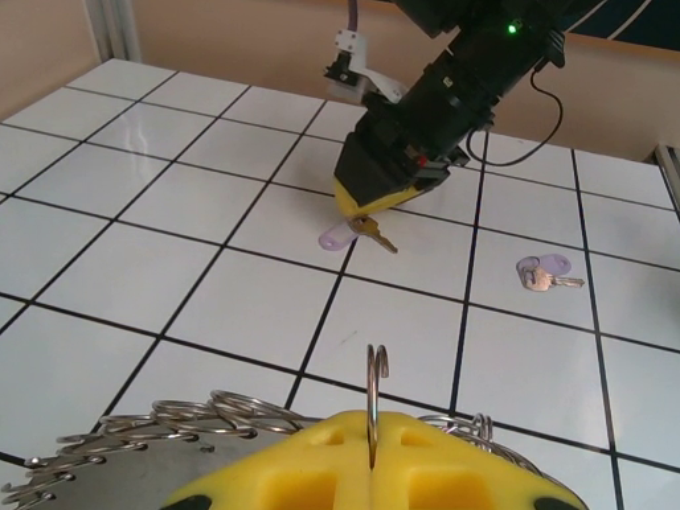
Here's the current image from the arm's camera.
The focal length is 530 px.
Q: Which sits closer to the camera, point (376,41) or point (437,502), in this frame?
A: point (437,502)
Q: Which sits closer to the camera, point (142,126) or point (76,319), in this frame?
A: point (76,319)
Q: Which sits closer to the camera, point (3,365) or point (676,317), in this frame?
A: point (3,365)
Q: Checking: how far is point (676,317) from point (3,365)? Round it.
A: 48 cm
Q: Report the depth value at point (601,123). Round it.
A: 62 cm
